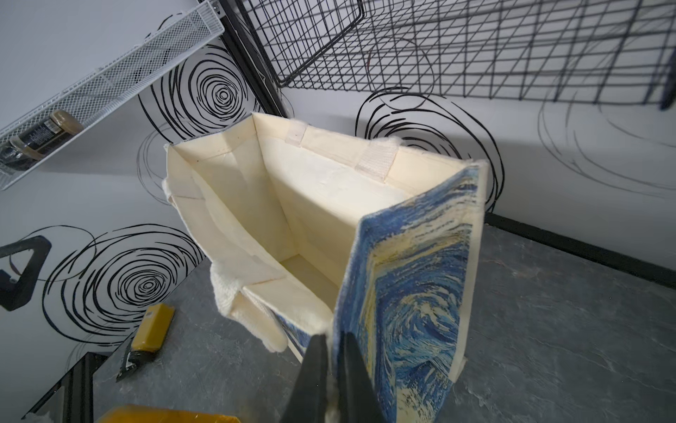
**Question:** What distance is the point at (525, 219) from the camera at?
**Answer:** Close to 39.0 cm.

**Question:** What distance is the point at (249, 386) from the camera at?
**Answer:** Close to 38.7 cm.

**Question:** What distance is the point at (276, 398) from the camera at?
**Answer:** Close to 36.1 cm.

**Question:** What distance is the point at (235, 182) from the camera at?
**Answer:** Close to 31.3 cm.

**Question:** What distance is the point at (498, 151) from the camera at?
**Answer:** Close to 35.1 cm.

